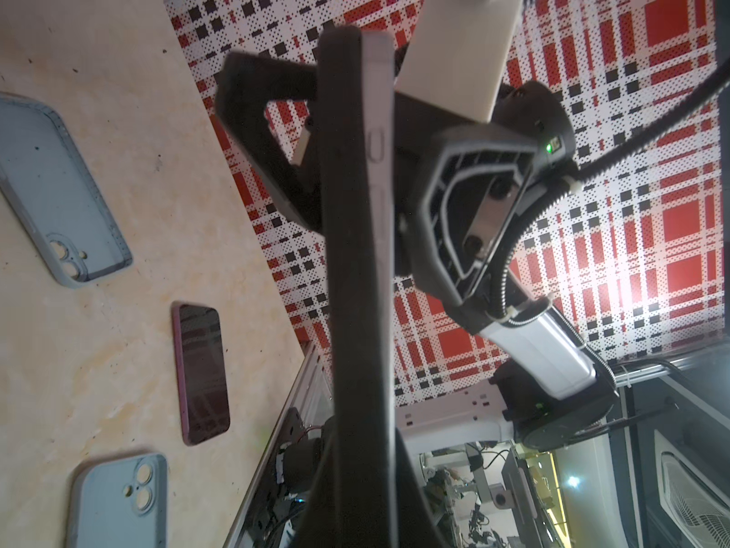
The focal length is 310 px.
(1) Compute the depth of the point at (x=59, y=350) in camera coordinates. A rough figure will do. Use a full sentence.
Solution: Looking through the camera, the point at (x=59, y=350) is about 24 centimeters away.
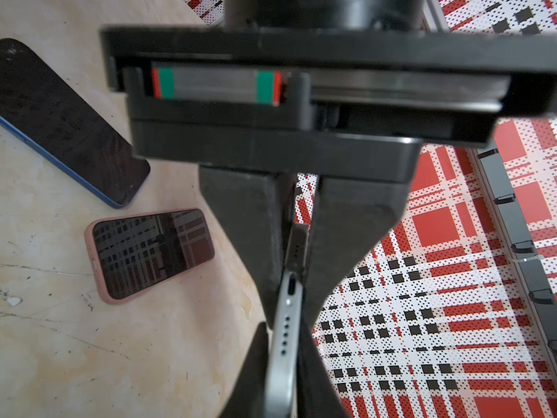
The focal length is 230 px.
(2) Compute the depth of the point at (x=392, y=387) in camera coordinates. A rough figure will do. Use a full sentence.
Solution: Looking through the camera, the point at (x=392, y=387) is about 55 centimeters away.
